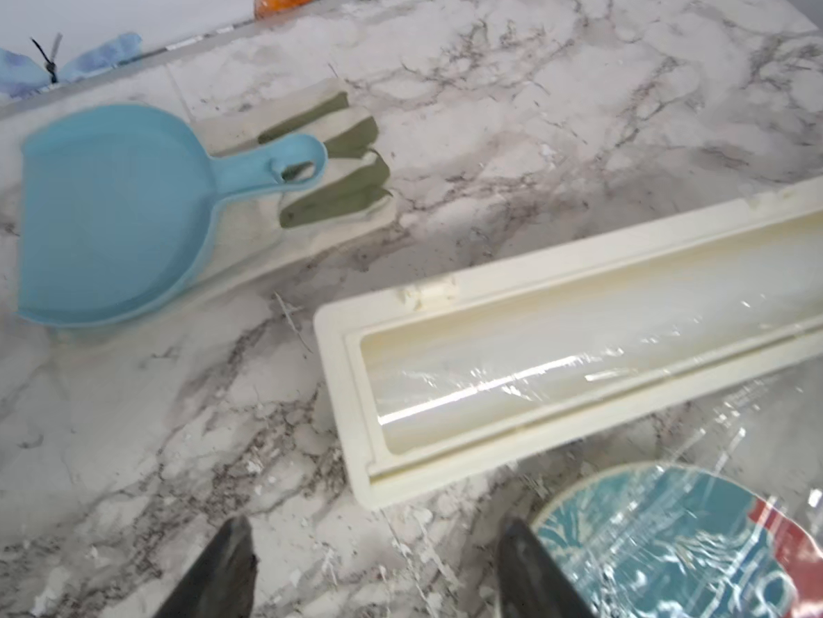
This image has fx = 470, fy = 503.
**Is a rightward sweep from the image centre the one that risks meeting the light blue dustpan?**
no

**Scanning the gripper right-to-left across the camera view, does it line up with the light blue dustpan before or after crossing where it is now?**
after

